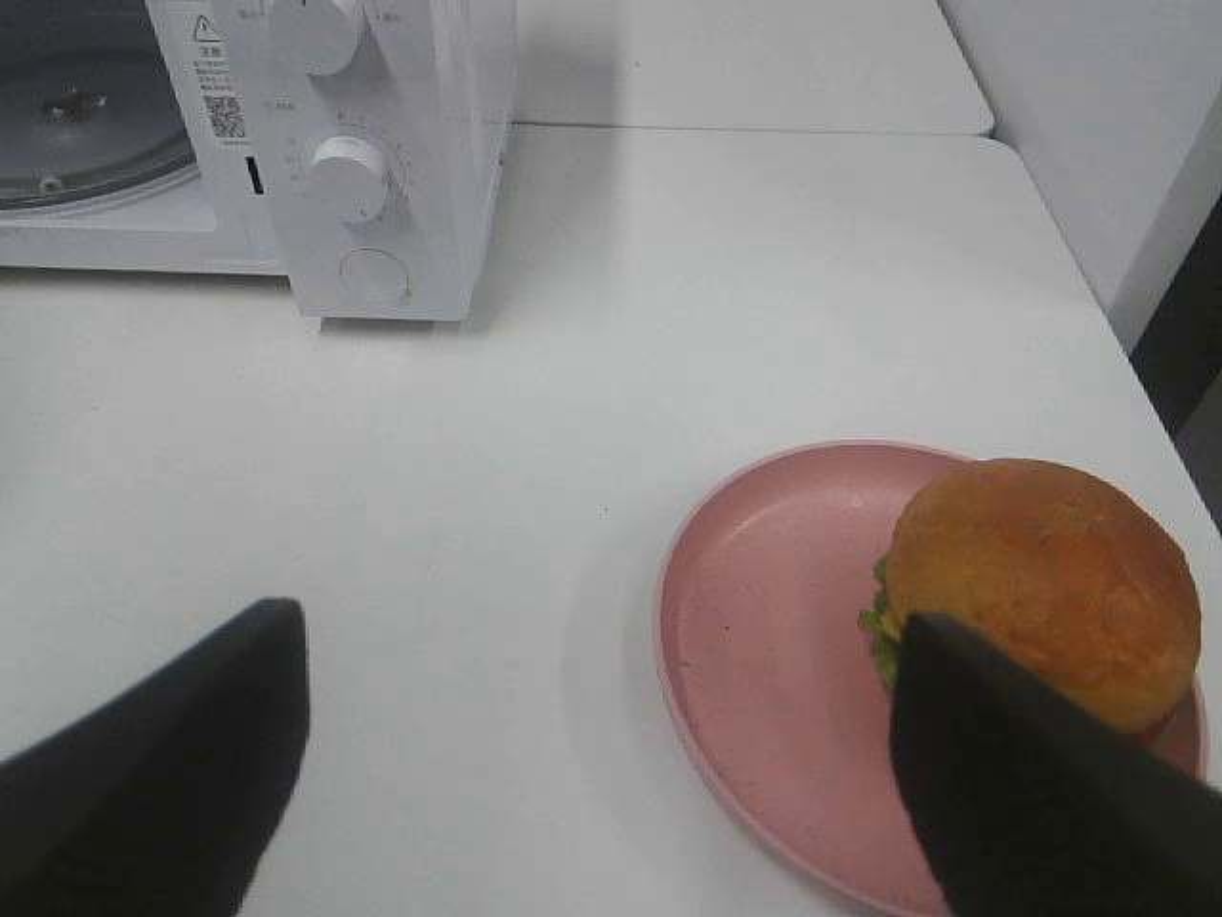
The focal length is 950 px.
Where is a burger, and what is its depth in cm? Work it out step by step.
Pixel: (1041, 572)
Endpoints: (880, 559), (1199, 621)
Size in pixels = √((1199 - 880)² + (621 - 559)²) = 325 px
Physical size ≈ 10.2 cm
Distance = focal length · physical size / size in pixels = 950 · 10.2 / 325 = 29.8 cm
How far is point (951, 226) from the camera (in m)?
0.61
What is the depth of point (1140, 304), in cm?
55.6
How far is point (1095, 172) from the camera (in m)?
0.58
